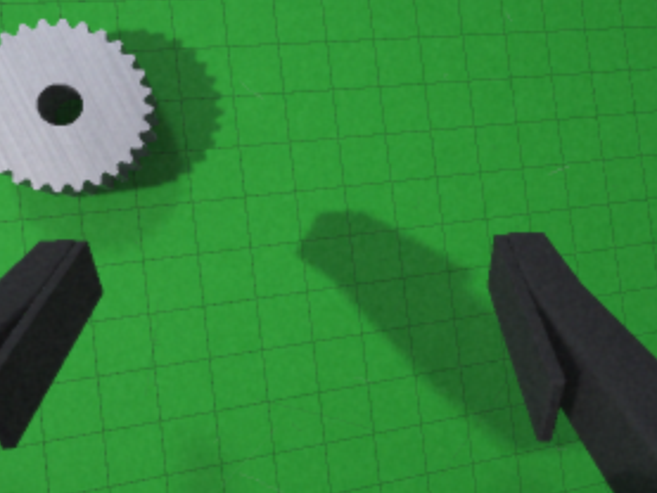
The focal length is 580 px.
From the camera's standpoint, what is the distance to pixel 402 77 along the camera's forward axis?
181mm

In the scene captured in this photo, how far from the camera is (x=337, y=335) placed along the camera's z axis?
179mm

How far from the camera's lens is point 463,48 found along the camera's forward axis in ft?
0.606

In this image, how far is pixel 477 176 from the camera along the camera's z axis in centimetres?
18.6

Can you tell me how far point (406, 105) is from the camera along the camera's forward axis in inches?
7.16

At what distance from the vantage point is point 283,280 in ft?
0.577

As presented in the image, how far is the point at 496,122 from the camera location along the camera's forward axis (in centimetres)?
18.7

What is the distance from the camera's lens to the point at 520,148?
7.42 inches
